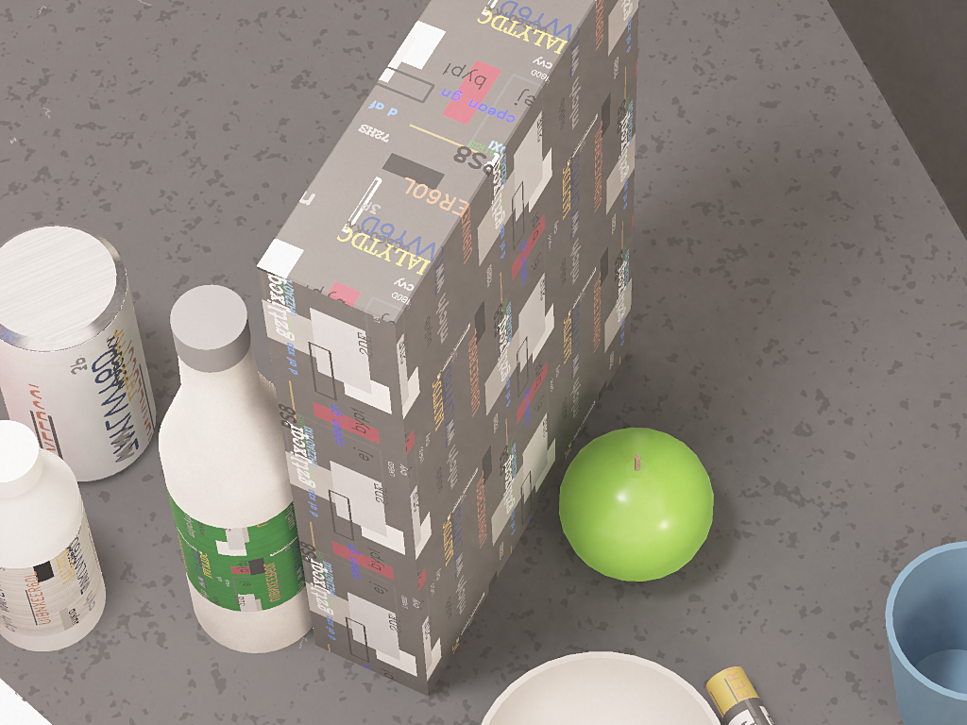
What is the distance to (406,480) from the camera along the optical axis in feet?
4.113

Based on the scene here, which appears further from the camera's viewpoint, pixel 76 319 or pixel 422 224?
pixel 76 319

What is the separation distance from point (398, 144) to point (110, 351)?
0.829 ft

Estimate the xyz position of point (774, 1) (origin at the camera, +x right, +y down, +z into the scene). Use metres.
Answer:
(0.146, -0.182, 1.616)

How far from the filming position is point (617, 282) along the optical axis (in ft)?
4.716

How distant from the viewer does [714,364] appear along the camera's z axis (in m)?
1.504

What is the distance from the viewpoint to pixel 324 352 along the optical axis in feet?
3.939

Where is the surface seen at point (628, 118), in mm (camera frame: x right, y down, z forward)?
(61, -102, 1344)

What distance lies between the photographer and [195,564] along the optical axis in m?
1.377

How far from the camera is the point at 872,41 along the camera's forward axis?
1.885 m

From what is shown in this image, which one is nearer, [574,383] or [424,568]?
[424,568]

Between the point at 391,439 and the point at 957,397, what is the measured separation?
14.33 inches

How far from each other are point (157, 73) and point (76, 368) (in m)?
0.256

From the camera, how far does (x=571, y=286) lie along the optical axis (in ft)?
4.484

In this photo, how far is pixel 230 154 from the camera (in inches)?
62.01

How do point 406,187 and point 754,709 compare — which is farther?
point 754,709

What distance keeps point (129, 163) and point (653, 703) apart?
391 millimetres

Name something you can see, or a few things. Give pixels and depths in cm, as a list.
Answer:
- bottle (231, 480): 130.7 cm
- can (74, 349): 138.1 cm
